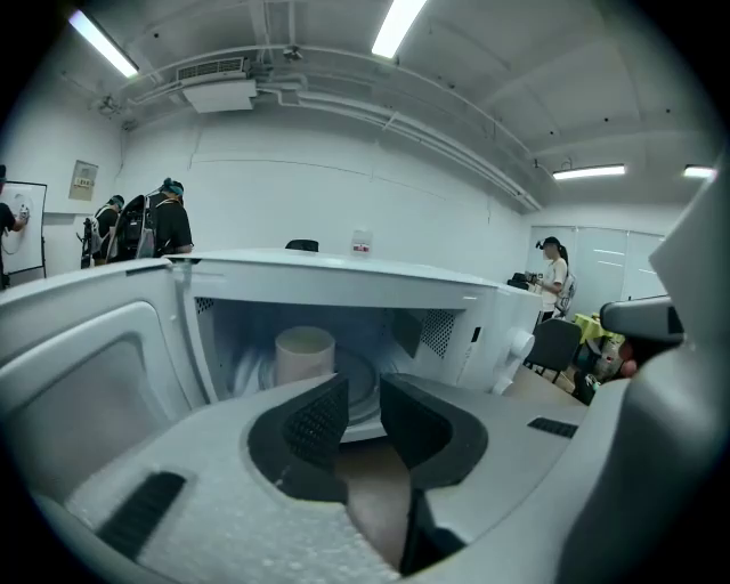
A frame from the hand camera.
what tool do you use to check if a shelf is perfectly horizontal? a spirit level
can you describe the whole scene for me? it's a wide fisheye view of a white room with long ceiling lights and exposed pipes. up front, a pale gripper with dark jaws faces an open white microwave holding a pale cup. behind it, several people in dark or light tops are standing around, with a whiteboard off to the left and a dark chair on the right.
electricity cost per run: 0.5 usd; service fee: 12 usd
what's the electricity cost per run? 0.5 usd
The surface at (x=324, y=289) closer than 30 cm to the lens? yes
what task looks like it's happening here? putting a cup in or taking it out of a microwave
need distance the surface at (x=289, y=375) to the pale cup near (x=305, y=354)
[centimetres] 4.1
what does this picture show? a gripper with black-padded jaws is in front of an open white microwave that has a pale cup inside, in a white room with a few people in the background.
